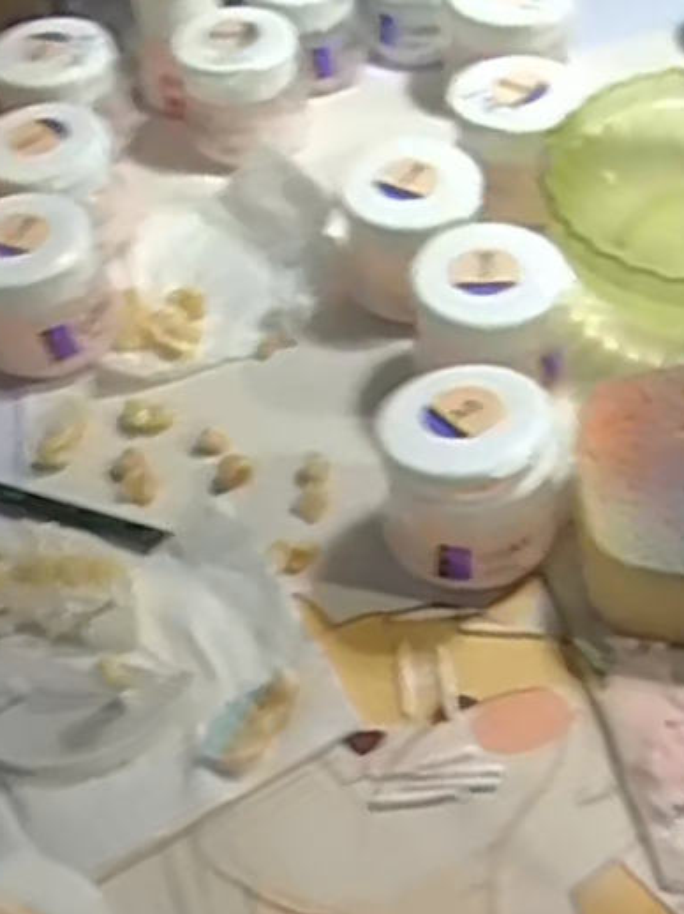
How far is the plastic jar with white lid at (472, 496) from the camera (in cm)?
36.4
